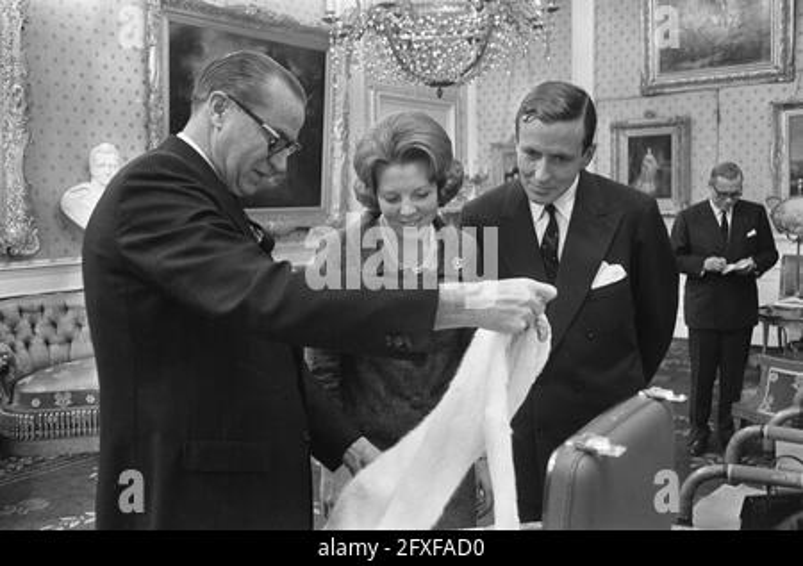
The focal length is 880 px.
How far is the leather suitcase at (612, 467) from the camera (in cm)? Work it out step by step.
Edge pixels: (545, 479), (680, 479)
Actual size ≈ 21.1 cm
Apparent size = 680 - 545 = 135 px
Depth = focal length · actual size / apparent size = 880 · 21.1 / 135 = 137.5 cm
